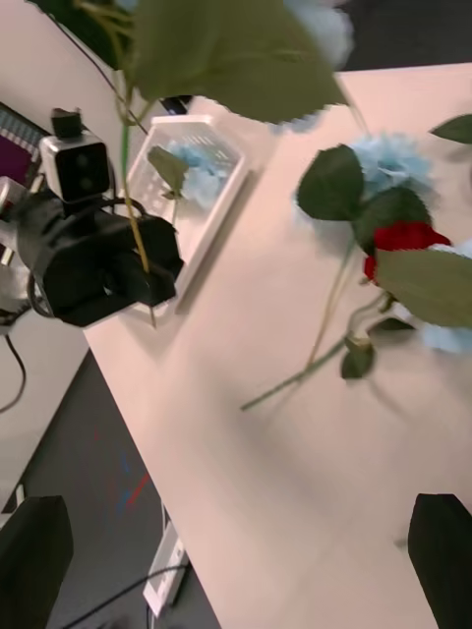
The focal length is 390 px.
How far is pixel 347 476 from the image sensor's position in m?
0.407

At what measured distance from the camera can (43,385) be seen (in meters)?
2.574

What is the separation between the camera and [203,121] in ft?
2.125

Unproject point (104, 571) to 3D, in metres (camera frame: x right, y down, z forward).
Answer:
(-0.609, 1.235, 1.844)

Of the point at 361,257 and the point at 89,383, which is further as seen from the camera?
the point at 89,383

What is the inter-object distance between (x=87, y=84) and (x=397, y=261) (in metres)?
2.262

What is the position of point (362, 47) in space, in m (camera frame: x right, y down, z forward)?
(0.572, -1.171, 1.666)

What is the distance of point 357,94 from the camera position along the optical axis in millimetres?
569

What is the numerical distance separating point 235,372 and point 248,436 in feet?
0.320

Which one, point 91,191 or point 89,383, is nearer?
point 91,191

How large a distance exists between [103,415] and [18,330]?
2.370ft

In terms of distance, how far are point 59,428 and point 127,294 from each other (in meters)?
2.743

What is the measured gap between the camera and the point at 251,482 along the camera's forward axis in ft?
1.619

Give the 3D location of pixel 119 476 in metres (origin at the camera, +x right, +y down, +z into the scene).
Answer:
(-0.581, 0.837, 2.004)

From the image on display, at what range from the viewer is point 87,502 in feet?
7.045

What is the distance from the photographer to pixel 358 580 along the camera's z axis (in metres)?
0.368

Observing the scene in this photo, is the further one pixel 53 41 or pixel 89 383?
pixel 89 383

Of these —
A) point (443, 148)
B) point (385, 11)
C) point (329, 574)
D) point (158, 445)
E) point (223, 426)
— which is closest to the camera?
point (329, 574)

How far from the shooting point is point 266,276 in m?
0.589

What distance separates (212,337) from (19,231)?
34.6 centimetres

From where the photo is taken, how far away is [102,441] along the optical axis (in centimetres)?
221.9

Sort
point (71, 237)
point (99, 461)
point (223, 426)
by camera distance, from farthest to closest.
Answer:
point (99, 461), point (223, 426), point (71, 237)

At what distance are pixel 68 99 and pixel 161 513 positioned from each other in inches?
82.15
